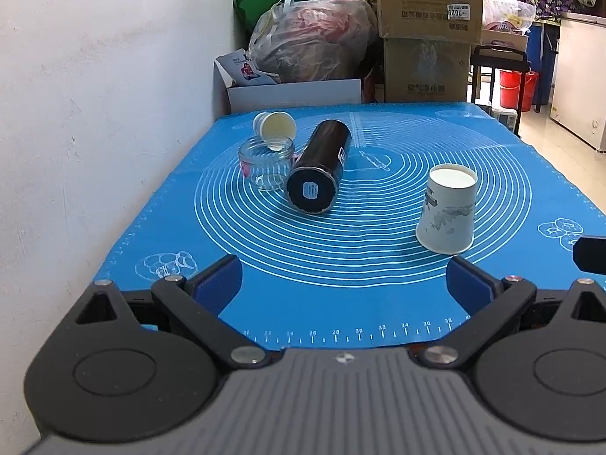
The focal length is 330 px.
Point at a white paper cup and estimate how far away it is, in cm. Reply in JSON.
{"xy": [448, 210], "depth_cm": 31.6}
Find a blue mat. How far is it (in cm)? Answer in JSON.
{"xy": [366, 290], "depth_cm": 30.2}
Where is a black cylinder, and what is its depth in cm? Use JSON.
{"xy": [320, 171], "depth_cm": 38.7}
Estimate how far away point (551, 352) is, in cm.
5.2
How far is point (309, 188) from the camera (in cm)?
40.1
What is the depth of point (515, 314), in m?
0.074
